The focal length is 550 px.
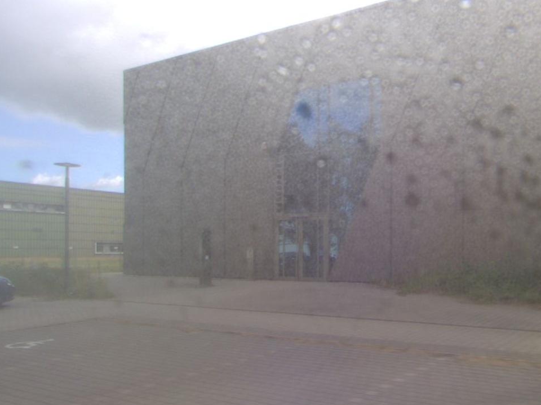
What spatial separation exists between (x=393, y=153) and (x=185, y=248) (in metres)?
11.4

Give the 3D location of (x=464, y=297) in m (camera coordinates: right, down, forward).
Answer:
(5.21, 2.46, 14.18)

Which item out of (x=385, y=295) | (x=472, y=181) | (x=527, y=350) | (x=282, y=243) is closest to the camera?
(x=527, y=350)

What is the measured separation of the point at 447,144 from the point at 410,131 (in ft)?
4.99

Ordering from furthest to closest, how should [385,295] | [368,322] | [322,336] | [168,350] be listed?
1. [385,295]
2. [368,322]
3. [322,336]
4. [168,350]

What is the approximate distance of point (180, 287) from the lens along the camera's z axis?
2042 centimetres

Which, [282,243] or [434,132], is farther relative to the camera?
[282,243]

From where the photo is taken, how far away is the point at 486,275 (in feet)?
48.6

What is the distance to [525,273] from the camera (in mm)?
13679

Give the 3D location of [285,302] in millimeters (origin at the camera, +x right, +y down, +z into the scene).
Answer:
(414, 2532, 14560)

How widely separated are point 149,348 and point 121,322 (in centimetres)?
332

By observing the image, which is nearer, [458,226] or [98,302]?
[98,302]

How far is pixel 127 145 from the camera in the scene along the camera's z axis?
29.8 metres

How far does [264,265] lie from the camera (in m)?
23.2

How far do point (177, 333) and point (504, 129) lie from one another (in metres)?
12.2

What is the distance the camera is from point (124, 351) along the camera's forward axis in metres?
8.93

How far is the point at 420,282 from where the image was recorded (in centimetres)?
1692

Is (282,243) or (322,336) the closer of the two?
(322,336)

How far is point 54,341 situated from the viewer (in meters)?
10.2

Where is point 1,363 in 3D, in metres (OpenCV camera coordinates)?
(-3.74, 2.22, 8.47)

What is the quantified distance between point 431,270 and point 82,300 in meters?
10.8

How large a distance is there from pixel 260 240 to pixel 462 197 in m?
9.01

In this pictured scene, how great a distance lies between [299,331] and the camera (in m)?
10.0
